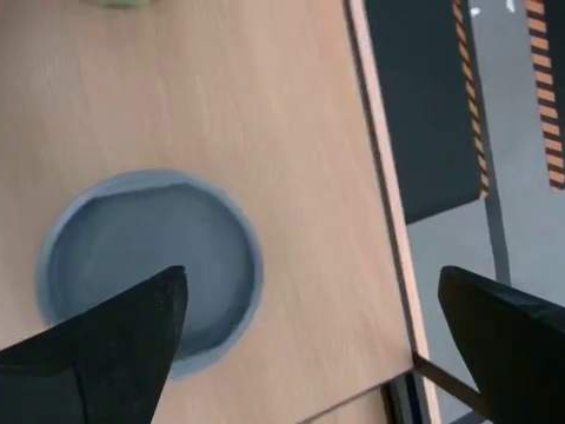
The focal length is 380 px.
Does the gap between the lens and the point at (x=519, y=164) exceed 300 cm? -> no
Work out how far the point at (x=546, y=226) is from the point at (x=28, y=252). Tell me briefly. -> Looks like 173.0 cm.
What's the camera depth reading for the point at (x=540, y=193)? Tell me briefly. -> 143.4 cm from the camera.
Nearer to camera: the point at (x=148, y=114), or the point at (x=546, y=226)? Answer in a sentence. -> The point at (x=148, y=114) is closer.
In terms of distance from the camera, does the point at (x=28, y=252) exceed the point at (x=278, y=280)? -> no
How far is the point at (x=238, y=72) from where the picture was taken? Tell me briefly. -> 15.4 cm from the camera.
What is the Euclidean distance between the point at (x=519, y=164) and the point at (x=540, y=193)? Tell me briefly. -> Approximately 16.2 cm.
